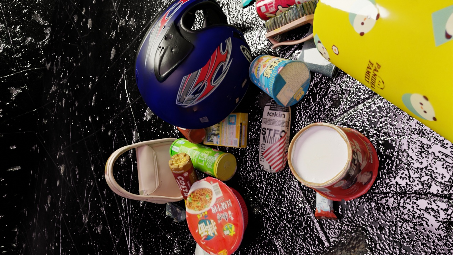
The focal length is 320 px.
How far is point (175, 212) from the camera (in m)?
0.973
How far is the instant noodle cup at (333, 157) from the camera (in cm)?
56.4
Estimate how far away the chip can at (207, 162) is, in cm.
88.2
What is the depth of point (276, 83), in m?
0.644
